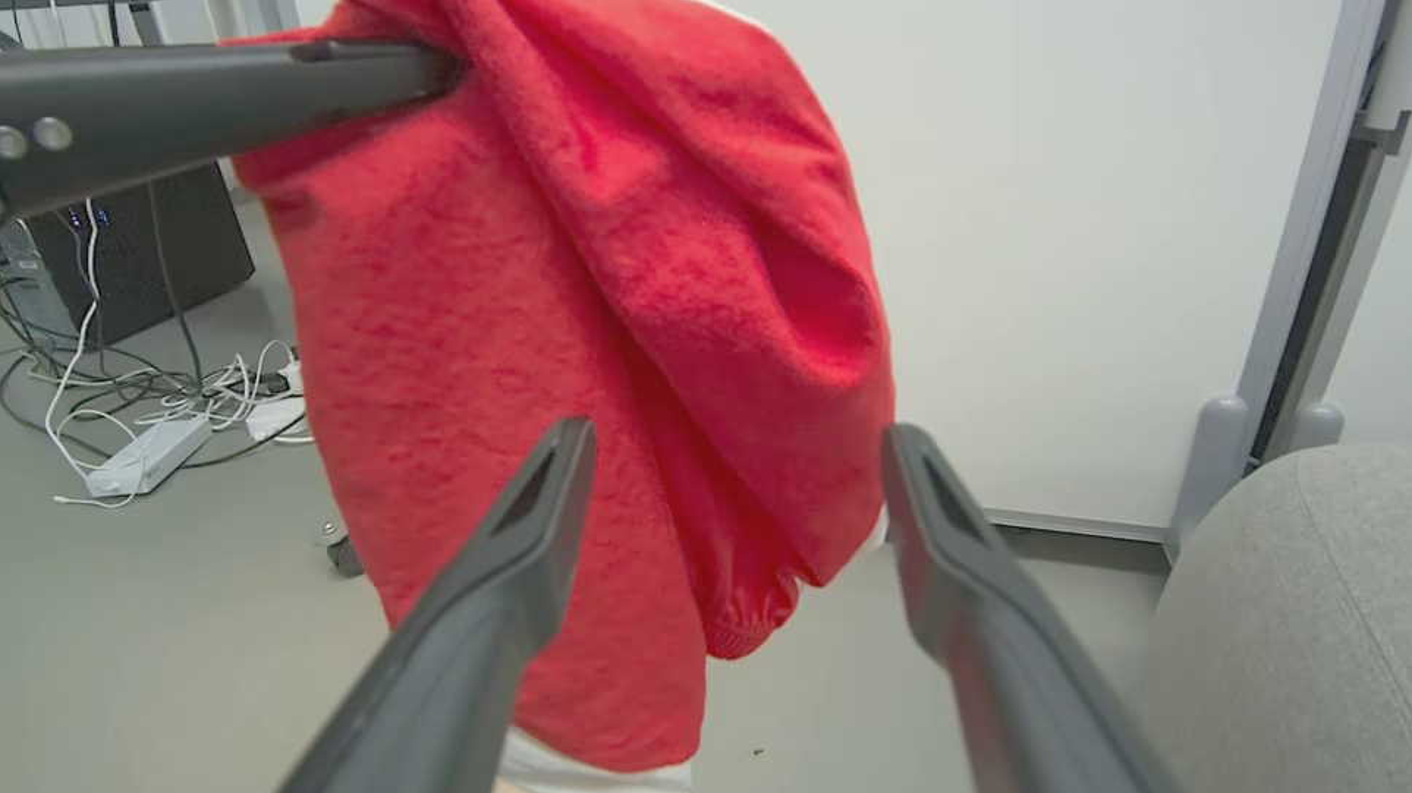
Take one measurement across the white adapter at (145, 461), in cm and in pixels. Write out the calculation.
Real size ≈ 19.9 cm
Edge pixels: (99, 498), (204, 416)
Size in pixels = √((204 − 99)² + (498 − 416)²) = 133 px
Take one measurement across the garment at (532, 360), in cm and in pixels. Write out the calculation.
Real size ≈ 11.6 cm
Edge pixels: (311, 424), (870, 263)
Size in pixels = √((870 − 311)² + (424 − 263)²) = 582 px
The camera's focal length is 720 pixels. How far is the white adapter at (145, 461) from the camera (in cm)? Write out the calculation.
Distance from the camera = focal length × real size ÷ size in pixels = 720 × 19.9 ÷ 133 = 107.7 cm
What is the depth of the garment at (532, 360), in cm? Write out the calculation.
Distance from the camera = focal length × real size ÷ size in pixels = 720 × 11.6 ÷ 582 = 14.4 cm
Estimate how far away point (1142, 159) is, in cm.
59.5
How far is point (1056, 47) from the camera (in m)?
0.574
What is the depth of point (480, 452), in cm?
14.9
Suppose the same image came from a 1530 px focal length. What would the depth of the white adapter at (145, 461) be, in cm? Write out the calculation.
Distance from the camera = focal length × real size ÷ size in pixels = 1530 × 19.9 ÷ 133 = 228.9 cm
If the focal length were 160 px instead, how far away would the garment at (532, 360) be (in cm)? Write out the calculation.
Distance from the camera = focal length × real size ÷ size in pixels = 160 × 11.6 ÷ 582 = 3.2 cm
